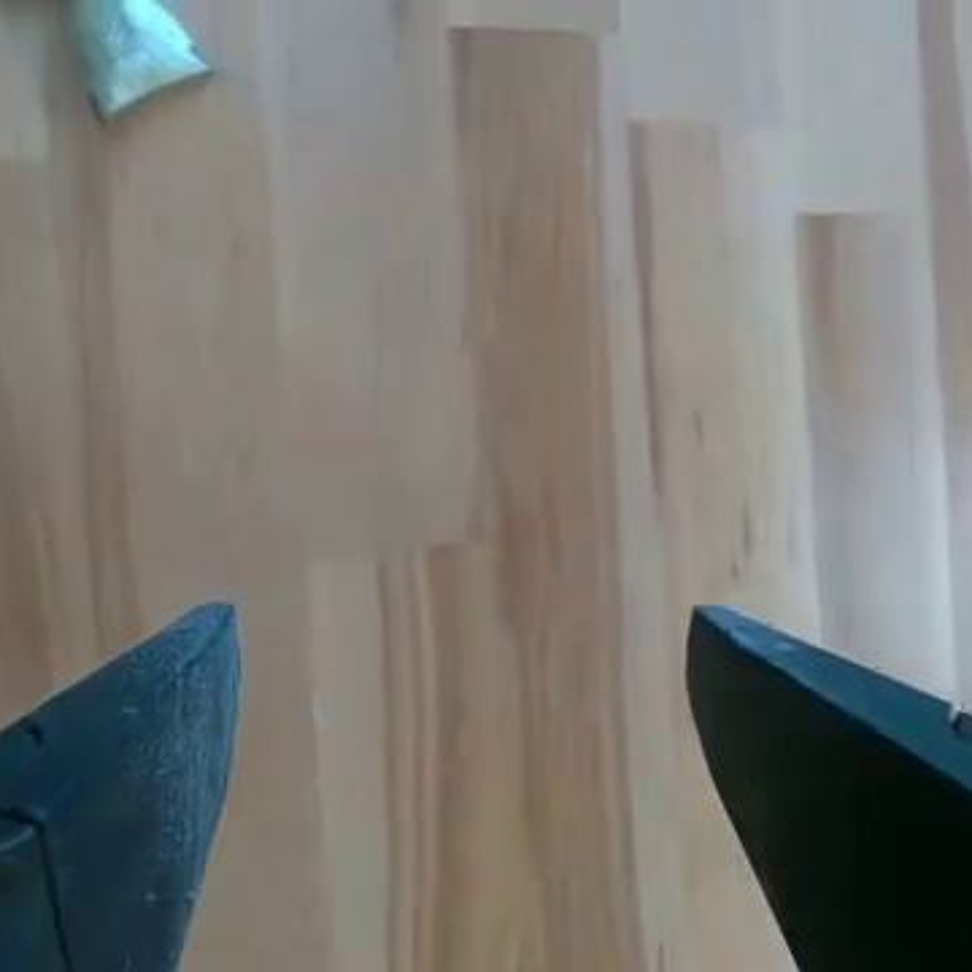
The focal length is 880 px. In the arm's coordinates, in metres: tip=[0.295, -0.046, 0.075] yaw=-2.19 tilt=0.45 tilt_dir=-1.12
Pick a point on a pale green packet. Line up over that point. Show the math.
Pale green packet: pixel (136, 41)
Spot straight below the gripper: (348, 584)
Offset right in the image ≈ -0.046 m
Offset up in the image ≈ 0.110 m
Image right, in the arm's axes = (cos(yaw), sin(yaw)) = (cos(-2.19), sin(-2.19)) = (-0.580, -0.814)
Image up, in the arm's axes = (-sin(yaw), cos(yaw)) = (0.814, -0.580)
Move = offset right · image right + offset up · image up = -0.046 · (-0.580, -0.814) + 0.110 · (0.814, -0.580) = (0.116, -0.026) m
New position = tip + move = (0.295, -0.046) + (0.116, -0.026) = (0.411, -0.072) m
Length of the move = √(0.116² + (-0.026)²) = 0.119 m
Lined up before the move (within 0.02 m)? 0.119 ≥ 0.02, so no
